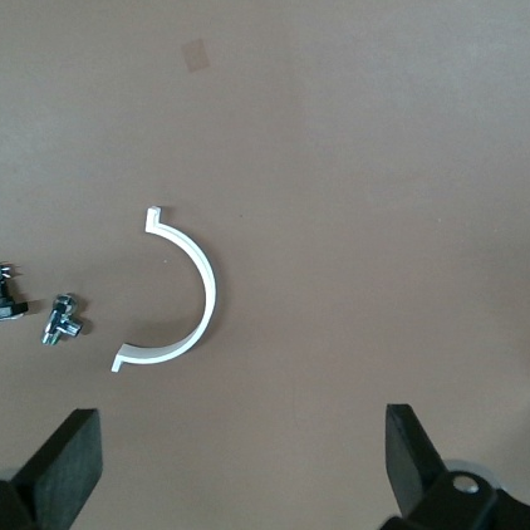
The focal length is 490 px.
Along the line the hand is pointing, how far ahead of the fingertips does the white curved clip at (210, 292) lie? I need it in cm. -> ~37.7 centimeters.
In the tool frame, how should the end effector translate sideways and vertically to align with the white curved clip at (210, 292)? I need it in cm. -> Left: 6.4 centimeters / down: 3.5 centimeters.
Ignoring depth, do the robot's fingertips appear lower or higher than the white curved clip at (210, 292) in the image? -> Lower.
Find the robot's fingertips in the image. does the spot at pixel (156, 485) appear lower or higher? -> Lower.
